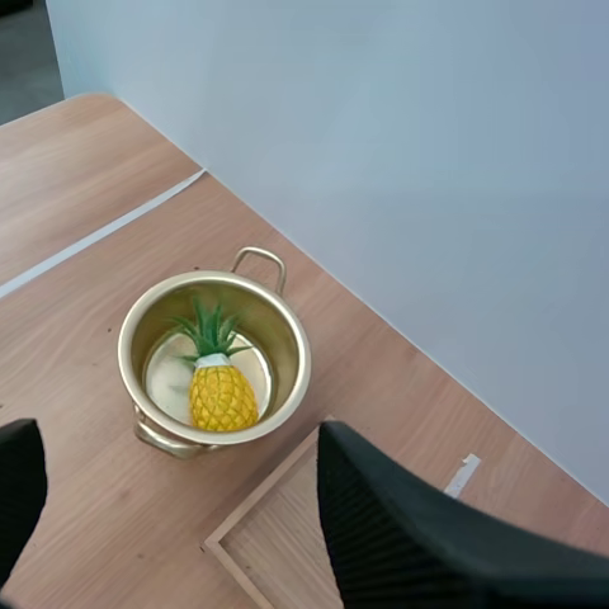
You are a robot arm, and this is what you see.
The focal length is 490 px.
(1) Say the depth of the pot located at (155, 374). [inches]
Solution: The range from the camera to the pot located at (155, 374) is 18.4 inches.
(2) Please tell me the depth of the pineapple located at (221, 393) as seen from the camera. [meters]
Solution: In camera coordinates, the pineapple located at (221, 393) has a depth of 0.415 meters.
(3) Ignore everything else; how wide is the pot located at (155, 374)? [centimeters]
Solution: Side to side, the width of the pot located at (155, 374) is about 16.3 centimeters.
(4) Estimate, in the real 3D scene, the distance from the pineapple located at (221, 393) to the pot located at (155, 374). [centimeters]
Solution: The 3D distance between the pineapple located at (221, 393) and the pot located at (155, 374) comes to 8.4 centimeters.
